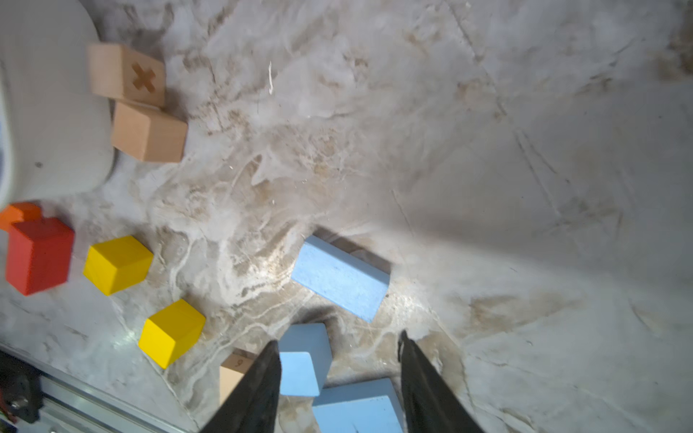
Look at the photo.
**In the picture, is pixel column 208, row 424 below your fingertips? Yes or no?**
Yes.

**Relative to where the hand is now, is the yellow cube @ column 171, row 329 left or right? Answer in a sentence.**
In the photo, the yellow cube @ column 171, row 329 is found to the left of the gripper.

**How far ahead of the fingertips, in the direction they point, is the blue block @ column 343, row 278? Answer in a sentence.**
Measured along the approach axis, the fingertips are short of the blue block @ column 343, row 278 by 59 mm.

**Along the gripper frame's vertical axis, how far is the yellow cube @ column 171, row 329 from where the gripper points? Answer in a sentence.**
The up/down move of the end effector in its own frame that lines it up with the yellow cube @ column 171, row 329 is 69 mm down.

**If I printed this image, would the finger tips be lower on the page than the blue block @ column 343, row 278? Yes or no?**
Yes.

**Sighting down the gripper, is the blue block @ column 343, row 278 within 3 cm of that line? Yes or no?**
Yes.

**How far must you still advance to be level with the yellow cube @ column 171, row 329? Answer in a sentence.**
The along-axis distance from the fingertips to the yellow cube @ column 171, row 329 works out to 66 mm.

